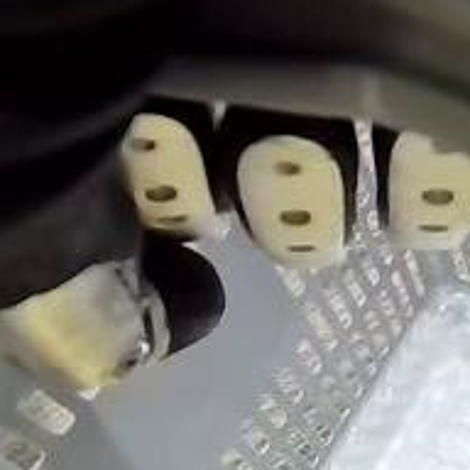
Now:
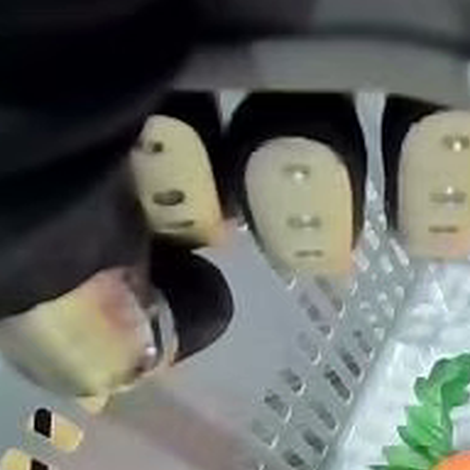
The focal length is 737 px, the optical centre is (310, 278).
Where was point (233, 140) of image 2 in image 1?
on the gripper
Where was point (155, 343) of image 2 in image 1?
on the gripper
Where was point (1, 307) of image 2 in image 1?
on the gripper
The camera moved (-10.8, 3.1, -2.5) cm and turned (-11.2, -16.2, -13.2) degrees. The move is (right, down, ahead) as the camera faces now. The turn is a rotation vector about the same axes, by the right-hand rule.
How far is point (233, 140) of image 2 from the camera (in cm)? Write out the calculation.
Same point in image 1: it moves with the camera, so can't triangulate
Estimated depth ~ 9.2 cm
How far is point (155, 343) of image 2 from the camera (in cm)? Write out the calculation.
Same point in image 1: it moves with the camera, so can't triangulate
Estimated depth ~ 10.1 cm
